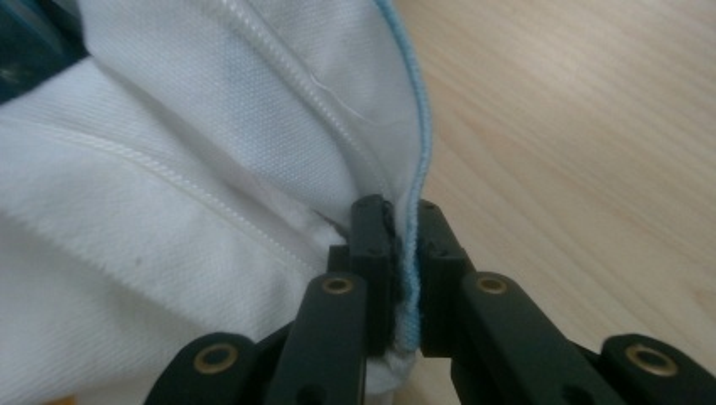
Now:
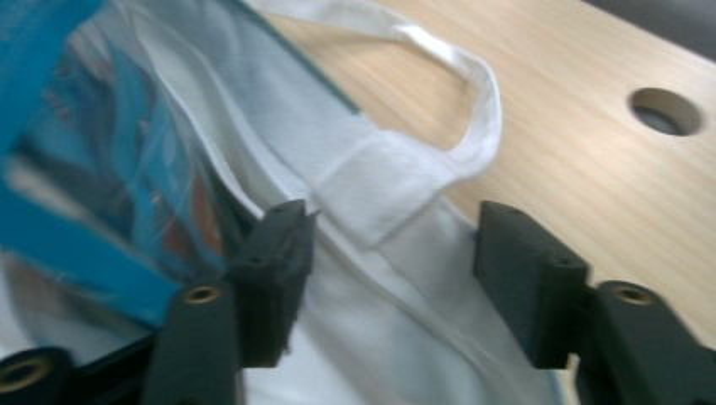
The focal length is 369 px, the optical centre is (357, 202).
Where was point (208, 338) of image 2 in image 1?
on the gripper
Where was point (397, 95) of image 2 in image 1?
out of view
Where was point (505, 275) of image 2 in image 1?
on the gripper
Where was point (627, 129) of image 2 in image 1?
out of view
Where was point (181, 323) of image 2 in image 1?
on the gripper
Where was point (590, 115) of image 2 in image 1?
out of view
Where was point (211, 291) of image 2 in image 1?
on the gripper
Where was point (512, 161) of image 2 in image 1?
out of view
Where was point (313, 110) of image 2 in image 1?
out of view
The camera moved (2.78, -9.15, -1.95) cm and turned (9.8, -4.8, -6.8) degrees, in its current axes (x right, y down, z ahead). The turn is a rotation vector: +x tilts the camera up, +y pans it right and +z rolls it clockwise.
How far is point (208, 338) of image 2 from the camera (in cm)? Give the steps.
Match in image 1: it moves with the camera, so can't triangulate
Depth by eye ≈ 5.7 cm
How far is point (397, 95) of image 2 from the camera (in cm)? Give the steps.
Match in image 1: out of view, so can't triangulate
Depth by eye ≈ 27.0 cm
